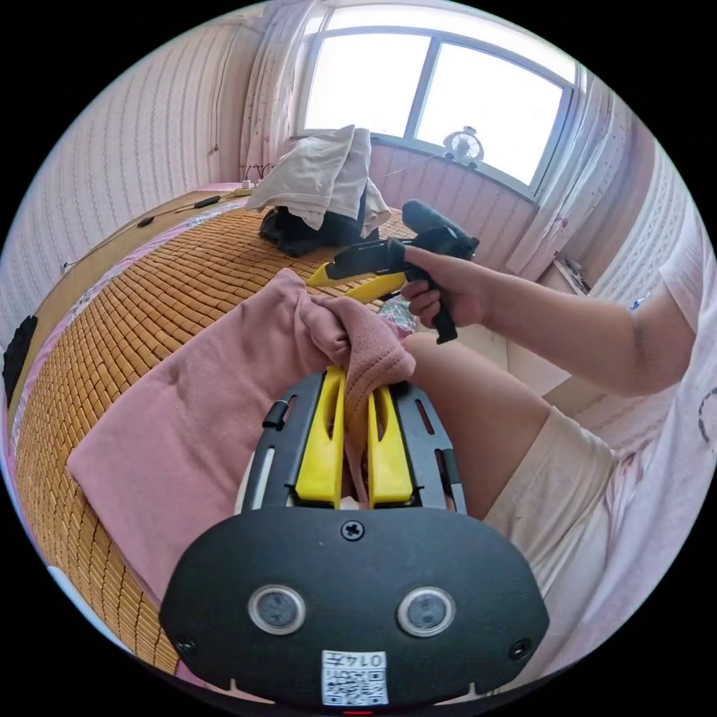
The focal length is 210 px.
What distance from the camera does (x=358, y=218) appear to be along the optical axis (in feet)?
1.662

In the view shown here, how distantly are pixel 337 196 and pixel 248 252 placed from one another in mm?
295

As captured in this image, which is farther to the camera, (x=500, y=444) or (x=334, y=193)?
(x=334, y=193)

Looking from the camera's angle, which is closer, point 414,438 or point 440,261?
point 414,438

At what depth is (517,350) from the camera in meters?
1.311

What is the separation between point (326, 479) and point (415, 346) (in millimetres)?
311

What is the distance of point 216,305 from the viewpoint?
0.367 m

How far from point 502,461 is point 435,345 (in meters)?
0.199

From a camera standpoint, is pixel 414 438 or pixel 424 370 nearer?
pixel 414 438

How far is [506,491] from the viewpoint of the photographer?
177 millimetres

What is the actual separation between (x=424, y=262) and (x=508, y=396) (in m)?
0.194

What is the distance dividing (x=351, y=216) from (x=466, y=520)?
2.080 feet

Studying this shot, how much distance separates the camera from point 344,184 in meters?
0.451

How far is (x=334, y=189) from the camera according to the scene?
445 millimetres

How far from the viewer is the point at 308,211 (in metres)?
0.448

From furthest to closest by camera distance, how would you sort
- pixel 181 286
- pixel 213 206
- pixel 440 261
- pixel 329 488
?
pixel 213 206, pixel 181 286, pixel 440 261, pixel 329 488

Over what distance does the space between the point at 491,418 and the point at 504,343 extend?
163.1cm

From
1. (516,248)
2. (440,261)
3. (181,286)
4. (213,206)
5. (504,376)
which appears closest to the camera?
(440,261)

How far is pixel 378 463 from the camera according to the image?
7.1cm

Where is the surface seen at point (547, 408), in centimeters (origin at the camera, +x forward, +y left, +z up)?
(20.6, -24.2, -5.4)

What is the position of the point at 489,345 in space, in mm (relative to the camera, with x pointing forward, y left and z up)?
(1435, -981, 164)

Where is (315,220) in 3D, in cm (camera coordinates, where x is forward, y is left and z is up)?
(46.5, 11.9, 38.0)

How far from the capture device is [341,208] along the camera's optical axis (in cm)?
47.0
